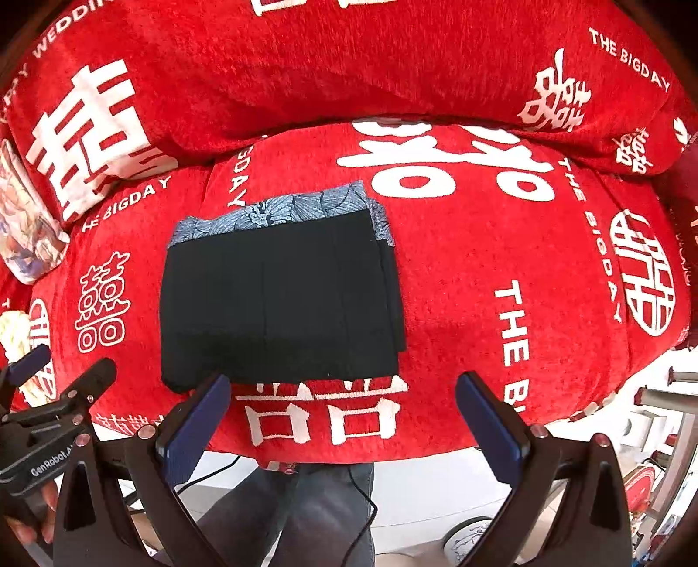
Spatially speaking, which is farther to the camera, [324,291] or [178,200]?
[178,200]

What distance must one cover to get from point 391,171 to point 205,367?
354 mm

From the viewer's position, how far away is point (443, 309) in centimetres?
30.6

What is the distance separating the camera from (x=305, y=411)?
30.6 cm

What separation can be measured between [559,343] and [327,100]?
0.489 m

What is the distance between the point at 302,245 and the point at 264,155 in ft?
0.780

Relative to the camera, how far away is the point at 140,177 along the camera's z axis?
40.9 centimetres

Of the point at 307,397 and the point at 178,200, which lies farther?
the point at 178,200

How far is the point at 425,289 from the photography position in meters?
0.312

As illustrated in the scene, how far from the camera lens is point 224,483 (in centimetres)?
74.3

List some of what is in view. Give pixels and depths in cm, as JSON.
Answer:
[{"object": "folded black fabric pants", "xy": [279, 301], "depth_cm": 25.6}, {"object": "red printed sofa cover", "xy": [480, 271], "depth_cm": 31.0}]

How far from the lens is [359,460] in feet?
1.055

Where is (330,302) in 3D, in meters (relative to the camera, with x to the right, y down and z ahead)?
(-0.011, 0.005, 0.250)

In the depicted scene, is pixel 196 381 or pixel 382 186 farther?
pixel 382 186

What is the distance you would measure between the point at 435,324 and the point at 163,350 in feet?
1.086

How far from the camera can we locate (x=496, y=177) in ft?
1.122

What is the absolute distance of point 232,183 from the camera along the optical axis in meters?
0.389

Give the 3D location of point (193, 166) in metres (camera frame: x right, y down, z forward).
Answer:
(-0.287, -0.253, 0.419)
